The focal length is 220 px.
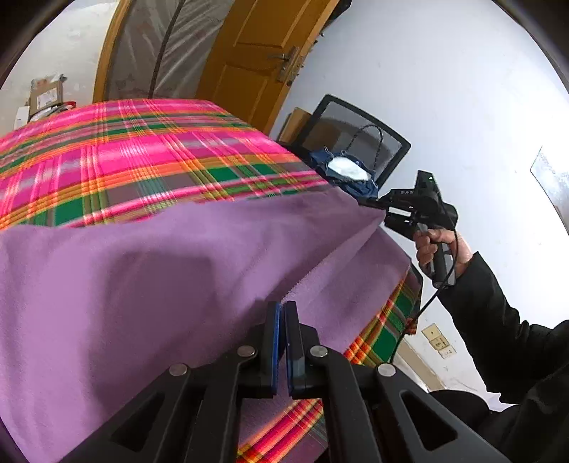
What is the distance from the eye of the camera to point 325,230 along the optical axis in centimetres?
23.8

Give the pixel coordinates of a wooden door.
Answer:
[249, 60]

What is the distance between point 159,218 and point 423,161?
3.224 ft

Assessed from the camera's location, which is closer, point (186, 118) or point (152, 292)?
point (152, 292)

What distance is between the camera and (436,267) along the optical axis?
0.27 metres

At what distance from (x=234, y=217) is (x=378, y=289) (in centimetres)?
16.8

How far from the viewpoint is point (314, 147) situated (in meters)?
0.88

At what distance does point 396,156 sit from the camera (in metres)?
0.73

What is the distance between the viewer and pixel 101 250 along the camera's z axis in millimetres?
116

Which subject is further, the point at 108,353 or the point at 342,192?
the point at 342,192

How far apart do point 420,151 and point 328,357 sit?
0.99 m

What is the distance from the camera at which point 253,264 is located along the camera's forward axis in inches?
6.75

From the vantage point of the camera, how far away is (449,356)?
0.84 meters

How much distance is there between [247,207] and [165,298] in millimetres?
124

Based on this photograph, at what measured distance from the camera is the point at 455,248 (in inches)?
10.30

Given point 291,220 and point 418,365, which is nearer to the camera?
point 291,220

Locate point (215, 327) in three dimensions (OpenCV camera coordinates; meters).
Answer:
(-0.042, 0.049, 0.128)

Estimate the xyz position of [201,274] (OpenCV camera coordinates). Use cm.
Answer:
(-5.7, 1.7, 14.6)
